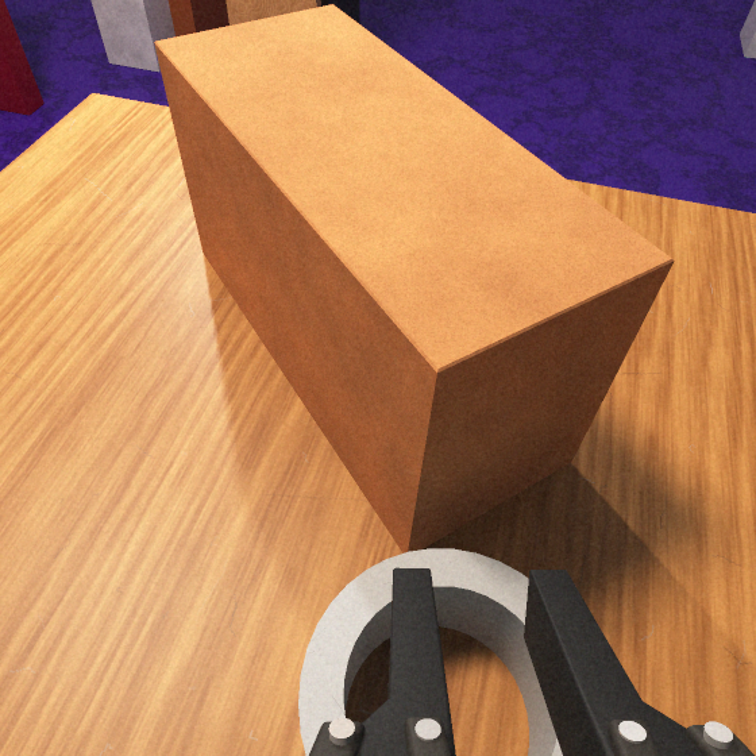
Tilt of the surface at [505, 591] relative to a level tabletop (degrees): 0 degrees
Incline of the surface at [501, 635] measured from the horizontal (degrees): 90 degrees
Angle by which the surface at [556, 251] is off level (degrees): 0 degrees
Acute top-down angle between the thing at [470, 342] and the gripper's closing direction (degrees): 58 degrees
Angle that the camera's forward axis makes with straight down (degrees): 39 degrees
